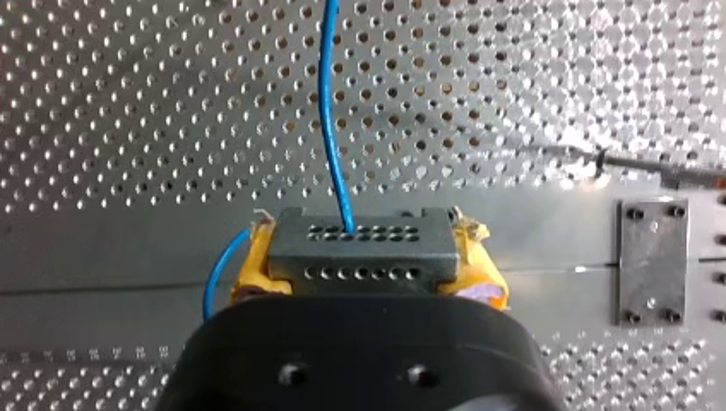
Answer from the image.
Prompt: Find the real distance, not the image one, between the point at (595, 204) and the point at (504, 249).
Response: 79 millimeters

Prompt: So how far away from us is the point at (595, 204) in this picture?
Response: 414 millimeters

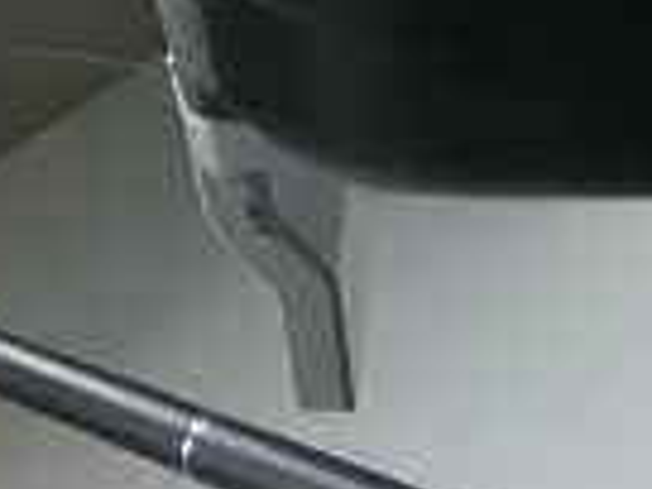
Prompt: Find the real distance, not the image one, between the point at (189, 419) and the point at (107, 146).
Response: 2012 millimeters

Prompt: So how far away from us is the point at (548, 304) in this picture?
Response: 1791 millimeters

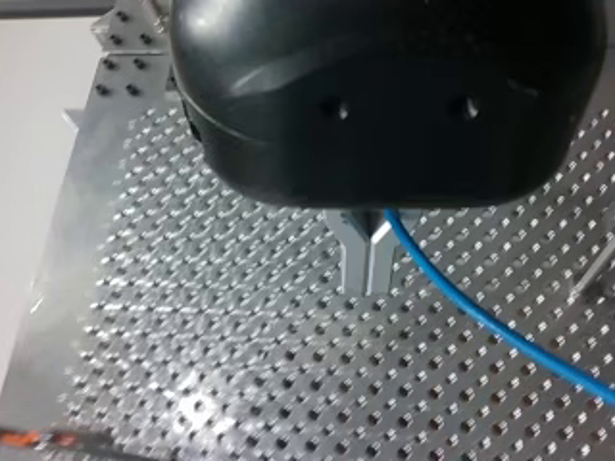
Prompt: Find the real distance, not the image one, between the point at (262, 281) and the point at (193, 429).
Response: 115 millimeters

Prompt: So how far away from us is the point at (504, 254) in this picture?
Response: 422 millimeters

